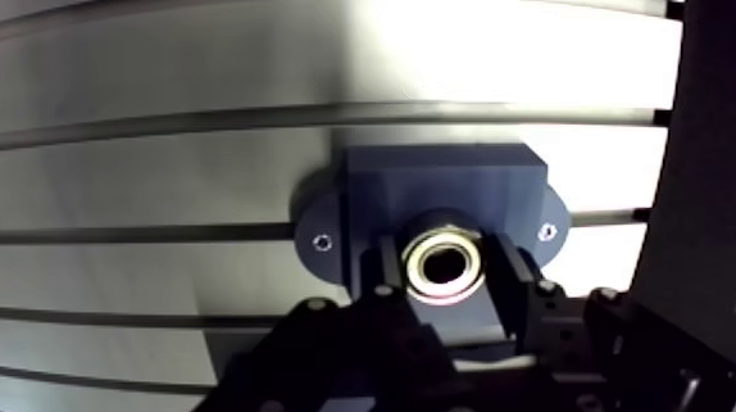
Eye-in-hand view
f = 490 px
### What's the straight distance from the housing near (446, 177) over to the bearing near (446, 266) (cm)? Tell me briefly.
Straight-line distance, the housing near (446, 177) to the bearing near (446, 266): 3.3 centimetres.

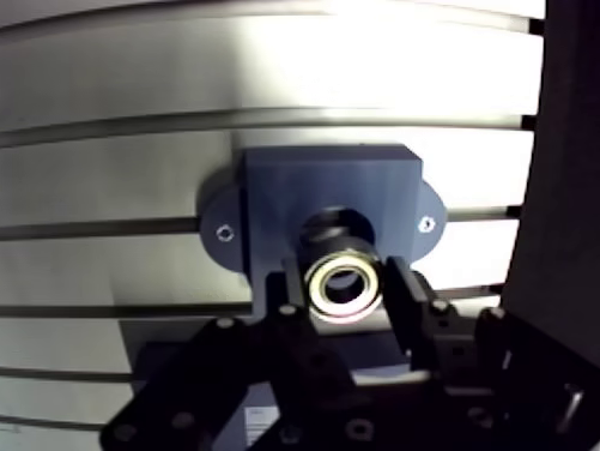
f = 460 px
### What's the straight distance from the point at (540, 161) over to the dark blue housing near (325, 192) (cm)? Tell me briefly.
Straight-line distance, the point at (540, 161) to the dark blue housing near (325, 192): 133.3 centimetres.

